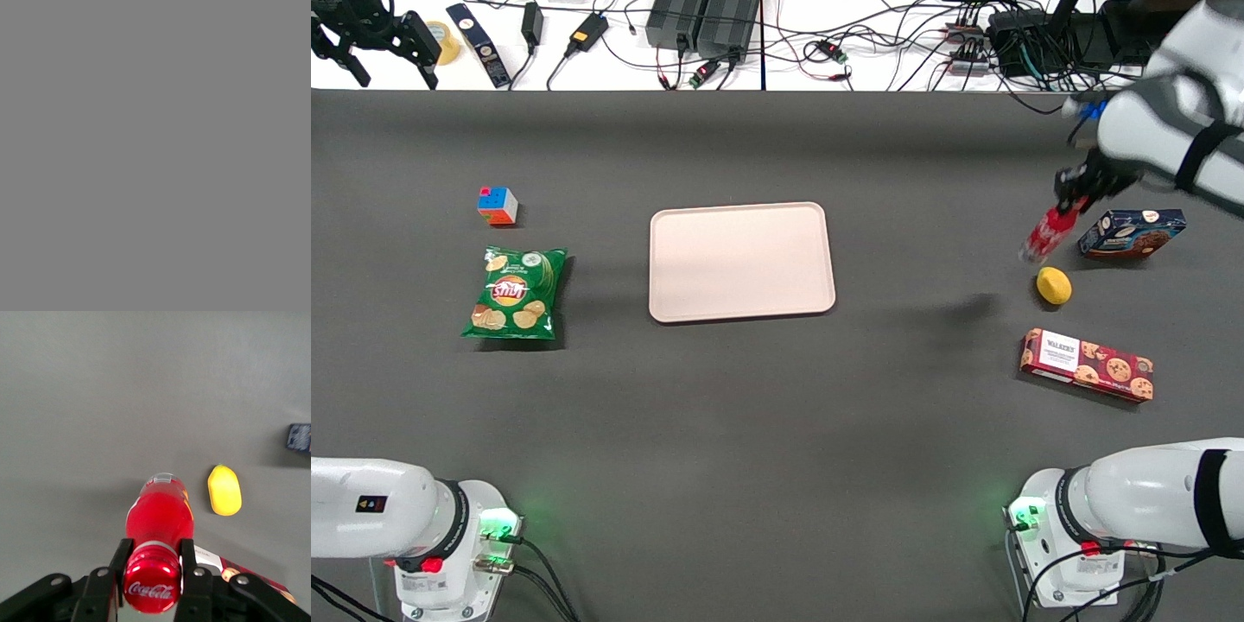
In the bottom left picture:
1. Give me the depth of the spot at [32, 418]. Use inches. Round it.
About 16 inches.
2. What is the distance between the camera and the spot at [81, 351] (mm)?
About 387 millimetres.
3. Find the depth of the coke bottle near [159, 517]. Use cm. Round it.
About 16 centimetres.
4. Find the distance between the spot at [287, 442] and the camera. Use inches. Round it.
About 15 inches.
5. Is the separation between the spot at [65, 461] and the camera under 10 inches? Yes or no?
No.
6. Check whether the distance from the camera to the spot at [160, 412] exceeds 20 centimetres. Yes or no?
Yes.
